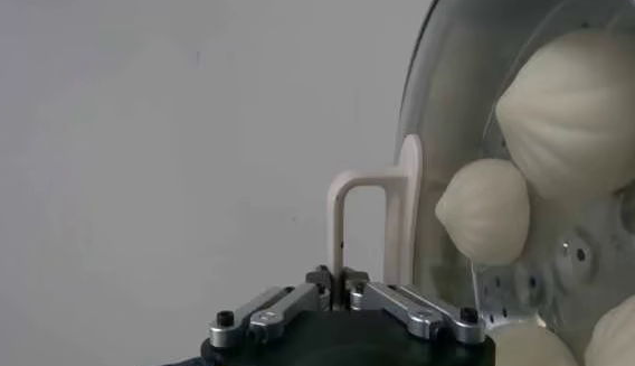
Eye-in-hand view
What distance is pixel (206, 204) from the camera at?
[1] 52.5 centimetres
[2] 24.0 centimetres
1
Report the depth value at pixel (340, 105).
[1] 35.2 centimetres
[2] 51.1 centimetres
2
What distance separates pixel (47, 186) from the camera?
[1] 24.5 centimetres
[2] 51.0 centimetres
2
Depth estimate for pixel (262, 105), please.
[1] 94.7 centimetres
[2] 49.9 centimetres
2
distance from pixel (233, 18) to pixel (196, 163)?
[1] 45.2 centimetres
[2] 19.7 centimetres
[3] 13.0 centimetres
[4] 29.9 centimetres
2
